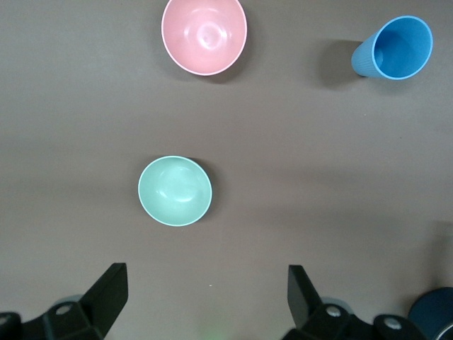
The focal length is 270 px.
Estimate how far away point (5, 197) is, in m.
0.569
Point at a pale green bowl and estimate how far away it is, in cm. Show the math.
Location: (175, 189)
Endpoints: (148, 164), (201, 217)
Span in the image = sqrt((201 - 148)^2 + (217 - 164)^2) = 75 px
Physical span ≈ 13.8 cm
Distance = focal length * physical span / span in the image = 270 * 13.8 / 75 = 49.7 cm
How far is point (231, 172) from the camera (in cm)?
54.0
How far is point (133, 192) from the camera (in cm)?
55.8
